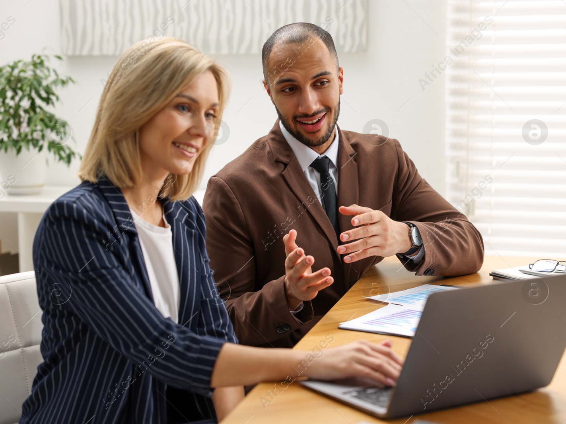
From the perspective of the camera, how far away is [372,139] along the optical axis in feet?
6.14

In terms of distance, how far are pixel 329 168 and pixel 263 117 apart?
1314 millimetres

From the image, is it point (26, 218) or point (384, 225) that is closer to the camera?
point (384, 225)

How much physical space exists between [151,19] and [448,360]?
107 inches

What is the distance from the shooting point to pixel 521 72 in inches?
104

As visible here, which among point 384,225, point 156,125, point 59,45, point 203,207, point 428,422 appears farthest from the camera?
point 59,45

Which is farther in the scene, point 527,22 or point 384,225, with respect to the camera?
point 527,22

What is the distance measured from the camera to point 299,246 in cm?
156

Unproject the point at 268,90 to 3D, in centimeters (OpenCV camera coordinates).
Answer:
(-5, -40, 178)

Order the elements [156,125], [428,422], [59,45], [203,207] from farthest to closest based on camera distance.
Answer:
[59,45]
[203,207]
[156,125]
[428,422]

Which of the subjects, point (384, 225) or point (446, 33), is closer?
point (384, 225)

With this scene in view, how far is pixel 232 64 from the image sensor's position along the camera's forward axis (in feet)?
9.64

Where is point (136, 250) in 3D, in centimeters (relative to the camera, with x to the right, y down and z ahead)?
(-28, 7, 105)

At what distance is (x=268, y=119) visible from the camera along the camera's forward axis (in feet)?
9.63

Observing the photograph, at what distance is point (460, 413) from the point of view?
0.80 meters

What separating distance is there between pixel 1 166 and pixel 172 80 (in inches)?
88.0

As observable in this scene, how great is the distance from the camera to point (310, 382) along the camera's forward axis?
869 millimetres

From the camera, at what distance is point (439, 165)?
2.79 metres

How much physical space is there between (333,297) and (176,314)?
0.59 meters

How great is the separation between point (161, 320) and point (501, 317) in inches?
21.5

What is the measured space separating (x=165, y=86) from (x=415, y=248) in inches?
31.6

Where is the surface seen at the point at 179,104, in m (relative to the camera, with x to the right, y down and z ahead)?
(-0.20, -0.21, 1.09)

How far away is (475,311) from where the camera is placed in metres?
0.75
